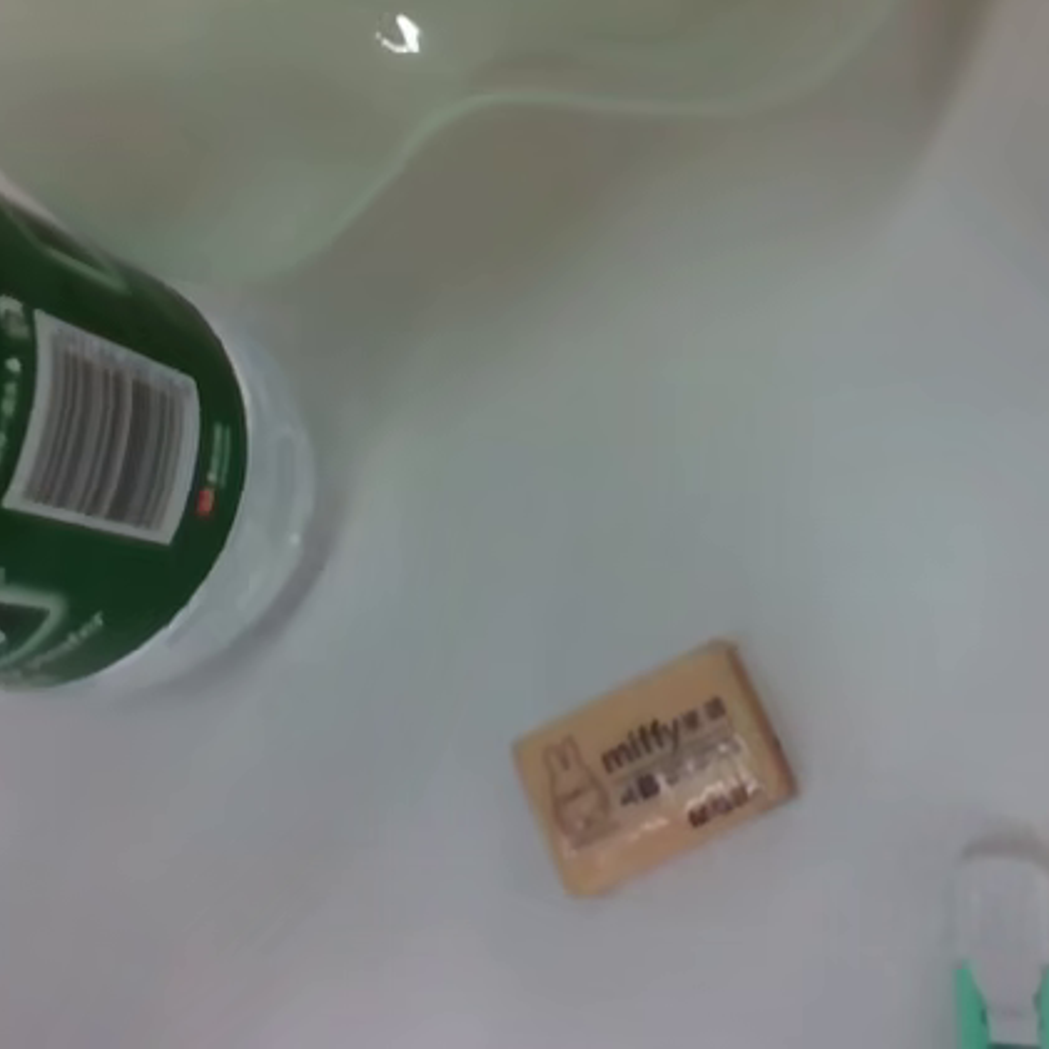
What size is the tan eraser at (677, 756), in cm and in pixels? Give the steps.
Physical size ≈ 3.2 cm
Edge pixels: (542, 824), (765, 713)
Apparent size = sqrt((765 - 542)^2 + (824 - 713)^2) = 249 px
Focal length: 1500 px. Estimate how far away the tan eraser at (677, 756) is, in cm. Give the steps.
Depth = focal length * physical size / apparent size = 1500 * 3.2 / 249 = 19.3 cm
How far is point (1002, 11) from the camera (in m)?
0.214
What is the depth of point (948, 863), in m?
0.193
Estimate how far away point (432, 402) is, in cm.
22.1
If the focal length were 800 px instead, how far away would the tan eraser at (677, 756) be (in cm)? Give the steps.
Depth = focal length * physical size / apparent size = 800 * 3.2 / 249 = 10.3 cm
